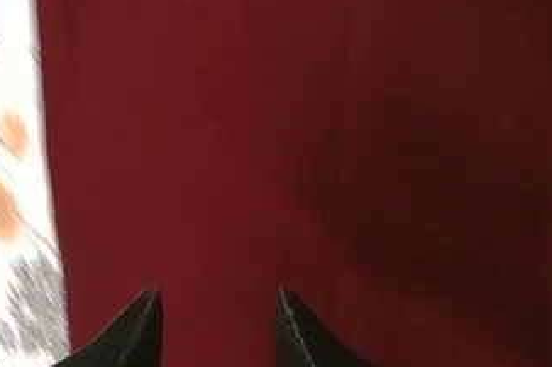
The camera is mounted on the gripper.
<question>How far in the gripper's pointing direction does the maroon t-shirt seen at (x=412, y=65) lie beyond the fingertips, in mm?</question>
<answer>about 46 mm</answer>
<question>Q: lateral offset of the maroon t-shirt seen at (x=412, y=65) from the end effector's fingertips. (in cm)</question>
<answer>4.6 cm right</answer>
